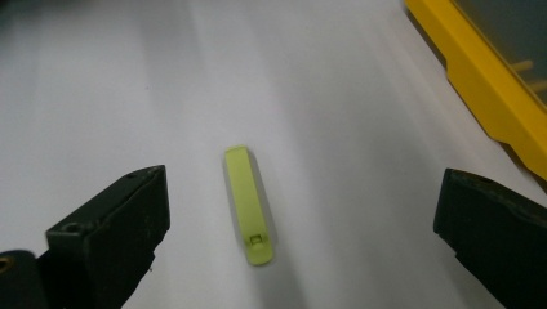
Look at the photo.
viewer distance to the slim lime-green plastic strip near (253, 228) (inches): 5.6
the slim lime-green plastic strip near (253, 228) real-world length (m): 0.065
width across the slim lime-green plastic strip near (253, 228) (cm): 1.2
